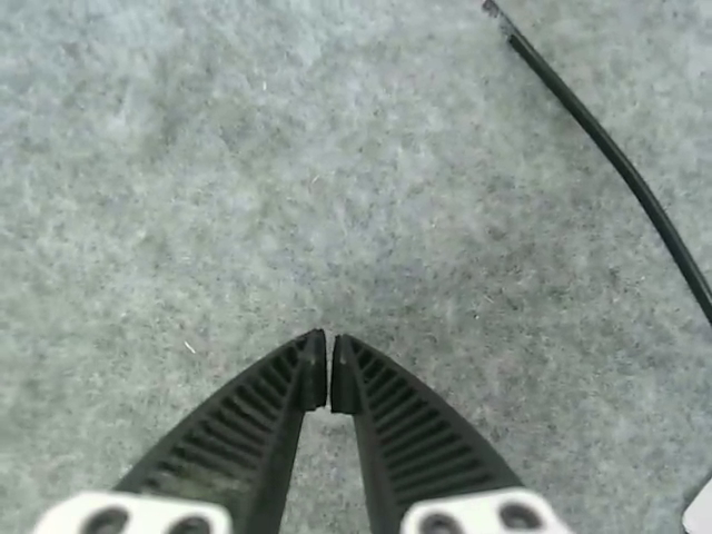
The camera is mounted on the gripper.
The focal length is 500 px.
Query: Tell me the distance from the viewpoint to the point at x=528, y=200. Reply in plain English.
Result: The depth is 16.1 cm.
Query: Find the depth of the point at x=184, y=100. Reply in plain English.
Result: The depth is 14.9 cm.
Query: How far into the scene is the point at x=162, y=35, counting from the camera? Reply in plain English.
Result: The point at x=162, y=35 sits about 14.8 cm away.
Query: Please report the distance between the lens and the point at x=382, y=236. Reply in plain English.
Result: 15.5 cm.
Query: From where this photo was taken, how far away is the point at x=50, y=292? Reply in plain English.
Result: Maybe 14.1 cm.
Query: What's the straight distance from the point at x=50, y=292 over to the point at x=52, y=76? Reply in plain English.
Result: About 6.2 cm.
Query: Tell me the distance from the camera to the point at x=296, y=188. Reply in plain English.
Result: Roughly 15.2 cm.
